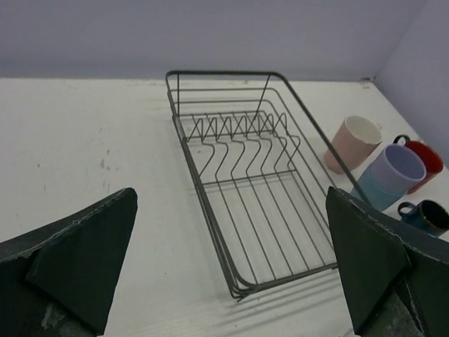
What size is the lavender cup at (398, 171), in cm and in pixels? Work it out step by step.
True span ≈ 7.4 cm
Edges: (380, 153), (413, 186)
Span in pixels = √((413 − 380)² + (186 − 153)²) = 47 px
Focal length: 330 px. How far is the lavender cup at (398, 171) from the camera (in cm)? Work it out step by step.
Depth = focal length × true span / span in pixels = 330 × 7.4 / 47 = 52.0 cm
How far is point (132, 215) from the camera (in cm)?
15.1
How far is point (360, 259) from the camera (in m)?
0.10
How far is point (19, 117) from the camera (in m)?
0.57
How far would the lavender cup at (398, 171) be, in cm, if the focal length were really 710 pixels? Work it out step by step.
Depth = focal length × true span / span in pixels = 710 × 7.4 / 47 = 111.8 cm
